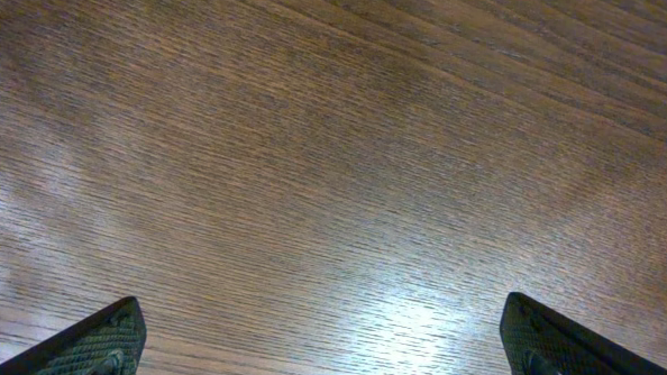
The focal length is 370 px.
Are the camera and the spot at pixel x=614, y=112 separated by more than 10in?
No.
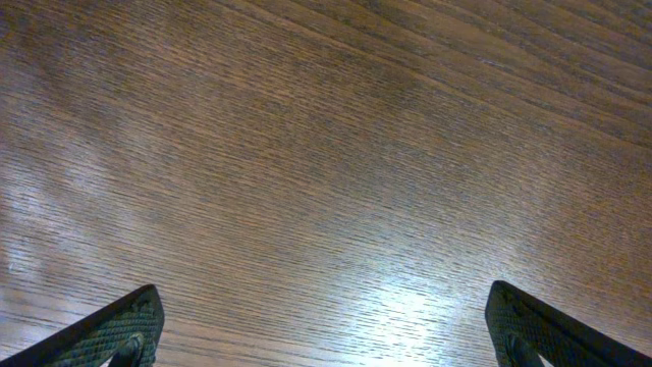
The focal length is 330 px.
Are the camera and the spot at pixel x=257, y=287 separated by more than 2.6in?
Yes.
